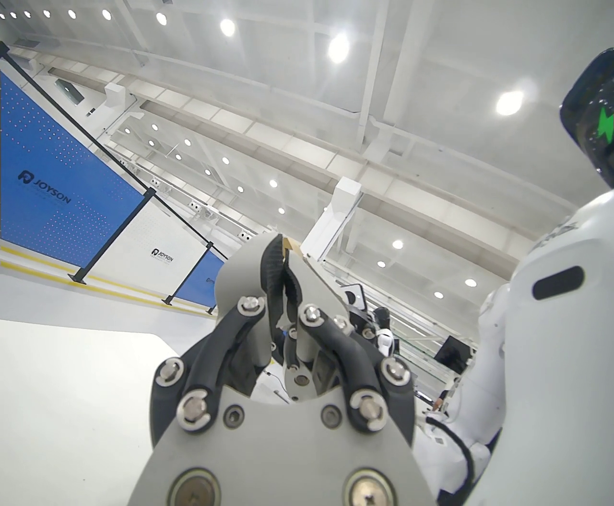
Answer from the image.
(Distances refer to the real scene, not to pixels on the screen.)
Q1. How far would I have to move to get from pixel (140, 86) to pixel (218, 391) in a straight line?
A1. 8.87 meters

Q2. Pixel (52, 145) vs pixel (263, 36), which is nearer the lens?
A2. Pixel (52, 145)

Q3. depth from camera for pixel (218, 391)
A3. 0.07 meters

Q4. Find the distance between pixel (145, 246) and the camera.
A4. 2.43 meters

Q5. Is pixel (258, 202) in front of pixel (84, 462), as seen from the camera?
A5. No

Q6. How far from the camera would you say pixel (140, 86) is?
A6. 6.15 meters

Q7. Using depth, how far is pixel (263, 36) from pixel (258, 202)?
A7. 3.95 meters

